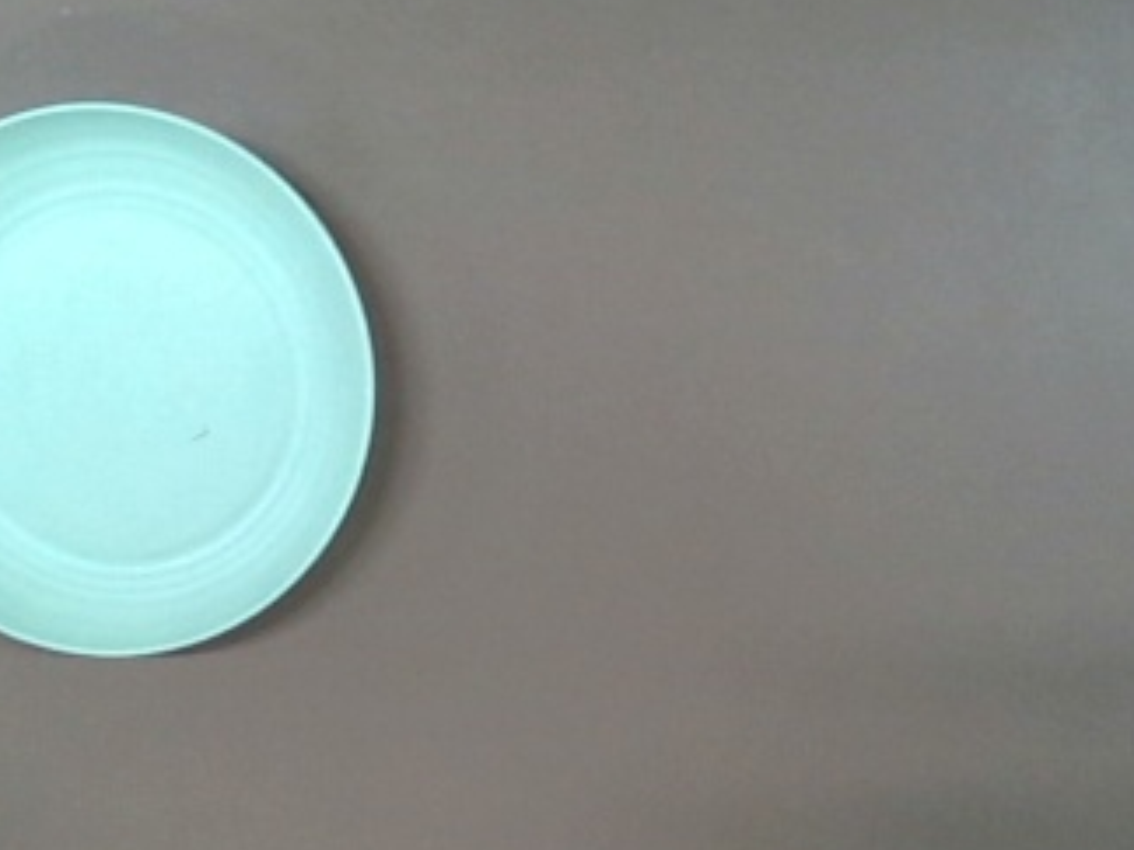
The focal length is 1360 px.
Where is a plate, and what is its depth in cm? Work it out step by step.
Position in the image: (103, 341)
Endpoints: (103, 106), (103, 655)
Apparent span = 655 − 106 = 549 px
Physical span ≈ 22.7 cm
Depth = focal length × physical span ÷ apparent span = 1360 × 22.7 ÷ 549 = 56.2 cm
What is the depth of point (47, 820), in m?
0.61
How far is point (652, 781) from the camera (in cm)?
59.0
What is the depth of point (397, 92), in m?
0.55
